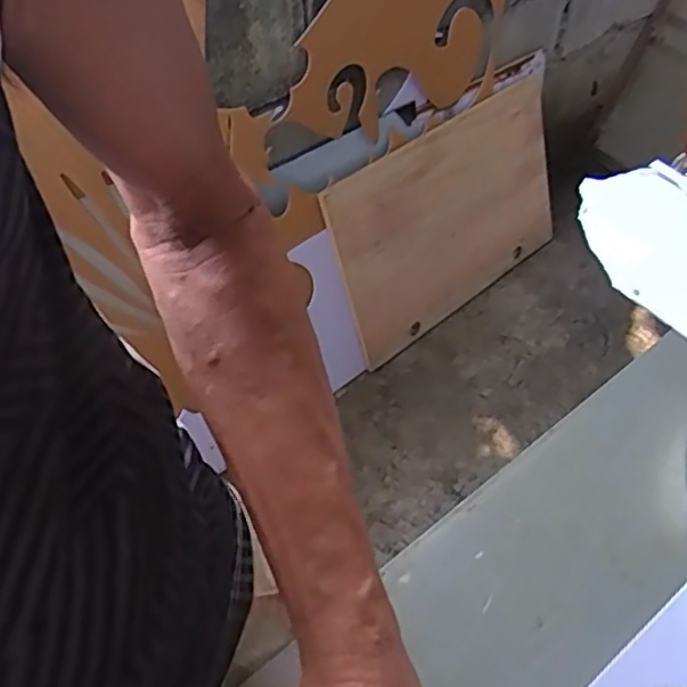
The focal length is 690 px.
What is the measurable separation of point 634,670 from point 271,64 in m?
0.88

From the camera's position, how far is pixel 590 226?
0.67m

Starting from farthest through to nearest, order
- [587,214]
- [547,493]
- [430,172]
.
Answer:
[430,172]
[587,214]
[547,493]

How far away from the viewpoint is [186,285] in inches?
14.17

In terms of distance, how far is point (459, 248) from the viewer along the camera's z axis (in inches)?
58.69

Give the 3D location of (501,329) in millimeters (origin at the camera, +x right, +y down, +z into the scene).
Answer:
(359, -35, 1547)

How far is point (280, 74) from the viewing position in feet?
3.35

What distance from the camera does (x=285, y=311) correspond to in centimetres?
34.7

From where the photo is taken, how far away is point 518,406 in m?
1.42

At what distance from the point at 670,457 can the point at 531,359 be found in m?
0.98

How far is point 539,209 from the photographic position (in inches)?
63.99

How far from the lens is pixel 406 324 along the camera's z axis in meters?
1.46

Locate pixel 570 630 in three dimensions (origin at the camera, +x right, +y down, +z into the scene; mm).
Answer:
(148, 183, 465)

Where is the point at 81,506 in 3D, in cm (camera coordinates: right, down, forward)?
(-9.8, 5.9, 27.6)

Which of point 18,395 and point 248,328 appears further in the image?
point 248,328

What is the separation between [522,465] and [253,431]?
0.26 meters

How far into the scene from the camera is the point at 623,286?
624 millimetres

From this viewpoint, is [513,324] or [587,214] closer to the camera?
[587,214]

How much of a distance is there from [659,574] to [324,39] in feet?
2.84

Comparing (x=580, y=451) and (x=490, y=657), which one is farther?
(x=580, y=451)

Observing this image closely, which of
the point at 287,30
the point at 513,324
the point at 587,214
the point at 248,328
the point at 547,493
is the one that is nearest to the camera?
the point at 248,328

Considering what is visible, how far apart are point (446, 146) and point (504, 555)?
1037mm

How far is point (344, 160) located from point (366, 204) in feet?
0.34
